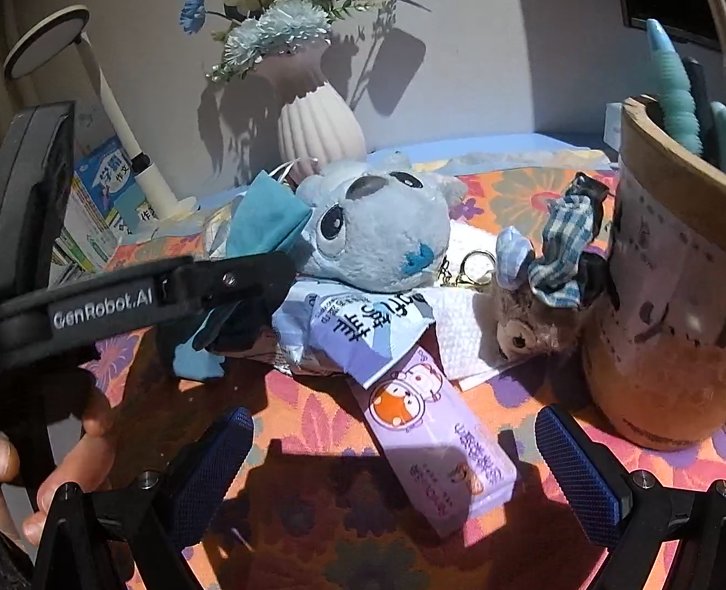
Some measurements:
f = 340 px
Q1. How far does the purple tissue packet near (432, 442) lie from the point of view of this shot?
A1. roughly 12.2 centimeters

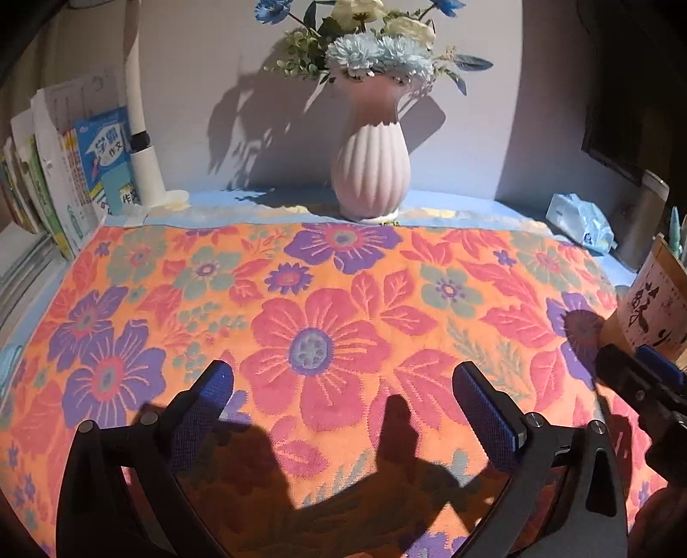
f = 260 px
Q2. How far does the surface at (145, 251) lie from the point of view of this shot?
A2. roughly 25.0 centimeters

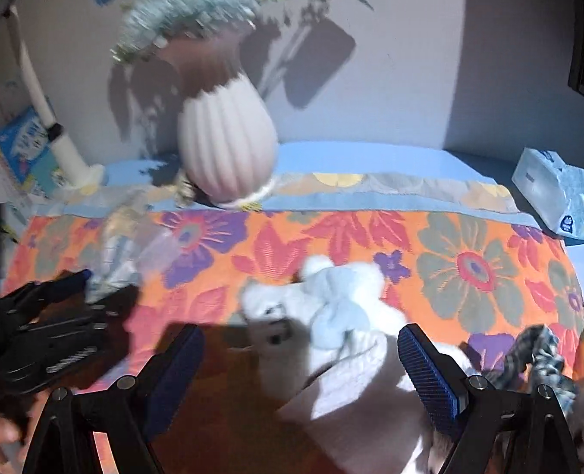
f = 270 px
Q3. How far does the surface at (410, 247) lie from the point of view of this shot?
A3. roughly 19.3 centimeters

